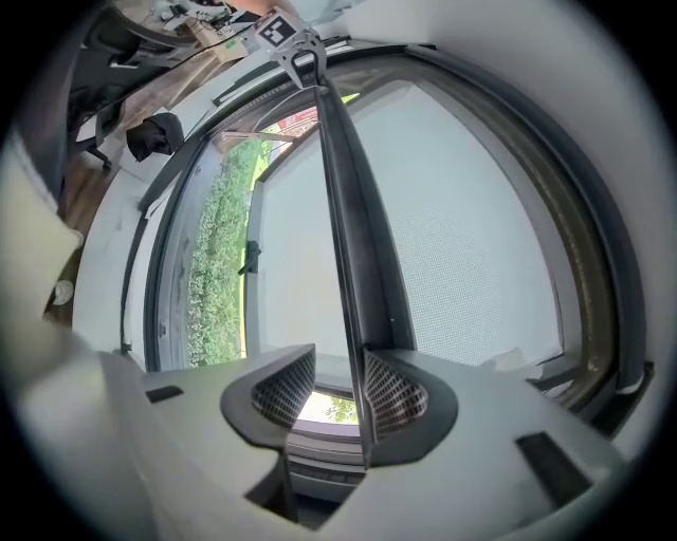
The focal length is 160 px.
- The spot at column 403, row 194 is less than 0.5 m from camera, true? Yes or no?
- yes
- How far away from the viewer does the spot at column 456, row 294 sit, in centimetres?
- Estimated at 22.0 cm.
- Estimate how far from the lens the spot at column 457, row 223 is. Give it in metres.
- Approximately 0.235 m.
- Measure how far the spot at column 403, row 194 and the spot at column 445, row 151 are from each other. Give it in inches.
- About 5.5 in.
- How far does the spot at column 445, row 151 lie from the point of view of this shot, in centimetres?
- Roughly 25.7 cm.
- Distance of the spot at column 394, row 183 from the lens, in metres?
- Approximately 0.315 m.
